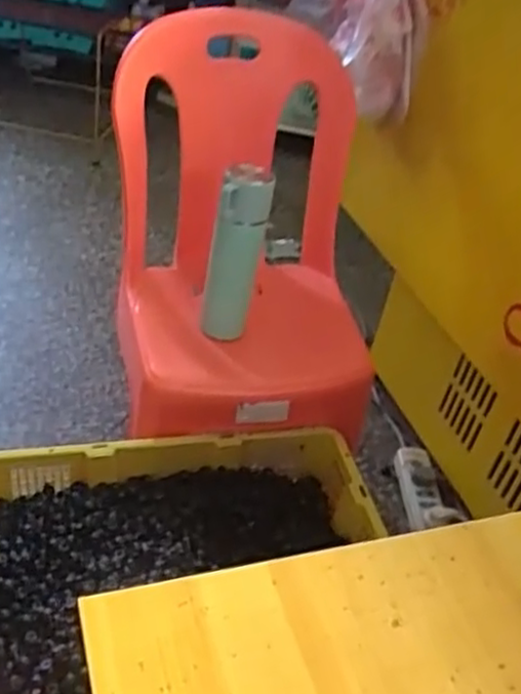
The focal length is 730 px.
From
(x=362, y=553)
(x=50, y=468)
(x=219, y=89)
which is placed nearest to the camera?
(x=362, y=553)

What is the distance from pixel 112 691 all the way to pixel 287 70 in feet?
2.889

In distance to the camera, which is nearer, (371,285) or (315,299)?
(315,299)

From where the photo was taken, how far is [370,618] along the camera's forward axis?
17.71 inches

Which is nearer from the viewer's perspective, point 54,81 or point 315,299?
point 315,299

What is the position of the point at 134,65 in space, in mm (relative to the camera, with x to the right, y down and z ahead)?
(-163, -366, 934)

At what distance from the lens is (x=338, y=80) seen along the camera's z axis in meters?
1.028

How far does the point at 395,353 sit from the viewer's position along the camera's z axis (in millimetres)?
1506

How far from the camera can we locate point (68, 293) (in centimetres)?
148.7

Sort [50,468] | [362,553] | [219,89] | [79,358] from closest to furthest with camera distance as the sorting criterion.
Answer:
[362,553]
[50,468]
[219,89]
[79,358]

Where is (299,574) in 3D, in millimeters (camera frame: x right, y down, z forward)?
(25, 144, 461)

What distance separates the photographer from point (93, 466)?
0.899 meters

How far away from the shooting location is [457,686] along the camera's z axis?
42.5 cm

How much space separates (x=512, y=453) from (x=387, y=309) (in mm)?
469

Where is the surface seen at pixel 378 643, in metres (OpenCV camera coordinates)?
(0.070, 0.177, 0.439)

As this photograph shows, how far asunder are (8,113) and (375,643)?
1919 mm

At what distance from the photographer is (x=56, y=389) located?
1307 millimetres

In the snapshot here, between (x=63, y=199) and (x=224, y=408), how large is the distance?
102.9cm

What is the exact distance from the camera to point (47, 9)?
183.0 centimetres

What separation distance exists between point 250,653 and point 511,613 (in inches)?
6.58

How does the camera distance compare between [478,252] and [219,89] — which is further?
[478,252]

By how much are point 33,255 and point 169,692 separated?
4.372 ft

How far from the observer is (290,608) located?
17.54 inches
